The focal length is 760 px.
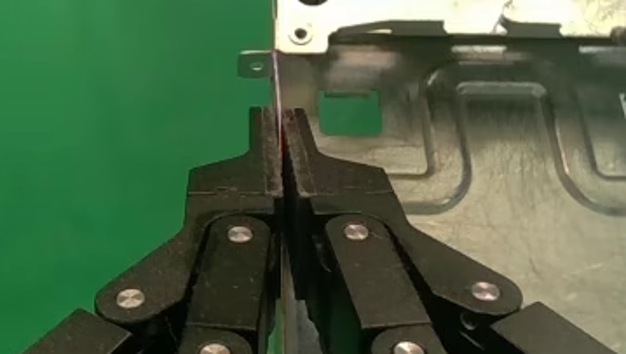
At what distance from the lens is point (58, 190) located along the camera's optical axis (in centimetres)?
37.3

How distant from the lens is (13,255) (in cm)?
36.0

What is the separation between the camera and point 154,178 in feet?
1.250

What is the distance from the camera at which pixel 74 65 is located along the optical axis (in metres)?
0.396

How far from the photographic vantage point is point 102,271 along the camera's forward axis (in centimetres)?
36.3

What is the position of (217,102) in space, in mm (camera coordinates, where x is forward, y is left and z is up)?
(398, 51, 40)

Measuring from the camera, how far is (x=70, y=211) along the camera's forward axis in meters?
0.371

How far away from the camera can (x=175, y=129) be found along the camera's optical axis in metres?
0.390

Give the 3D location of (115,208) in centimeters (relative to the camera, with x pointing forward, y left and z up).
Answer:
(37.4, 9.9, -1.5)

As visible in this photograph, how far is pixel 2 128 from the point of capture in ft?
1.248

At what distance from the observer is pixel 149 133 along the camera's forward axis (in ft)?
1.275
